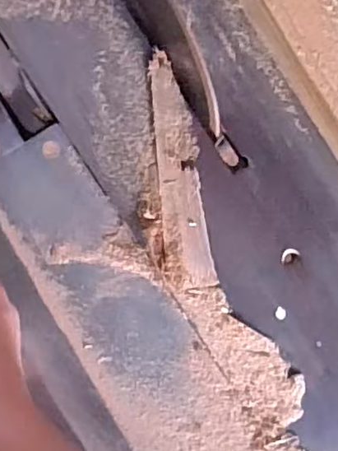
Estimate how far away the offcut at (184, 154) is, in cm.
44.4
